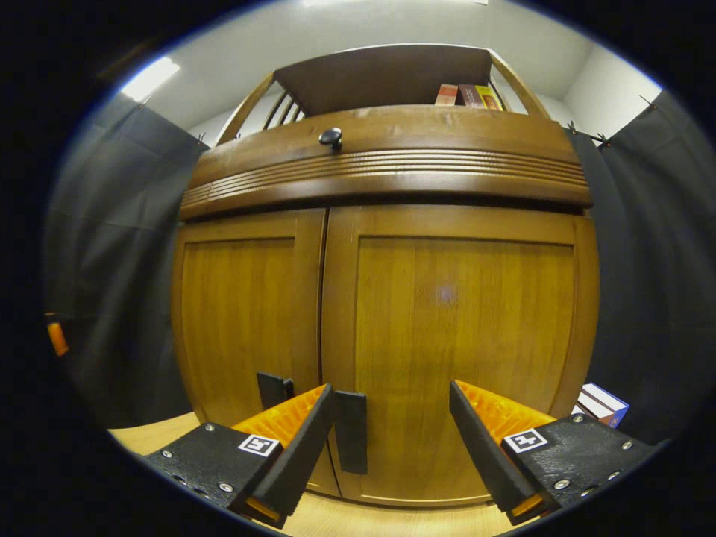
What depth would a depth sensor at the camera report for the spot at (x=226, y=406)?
11.0 in

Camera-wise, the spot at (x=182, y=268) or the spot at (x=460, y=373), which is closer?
the spot at (x=460, y=373)

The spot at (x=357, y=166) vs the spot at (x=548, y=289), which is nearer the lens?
the spot at (x=548, y=289)

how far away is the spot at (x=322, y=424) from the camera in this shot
4.3 in

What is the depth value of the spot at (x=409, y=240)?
8.6 in

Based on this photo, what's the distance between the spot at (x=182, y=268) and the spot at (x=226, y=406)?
10.2 in

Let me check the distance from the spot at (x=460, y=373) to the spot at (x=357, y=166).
10.3 in

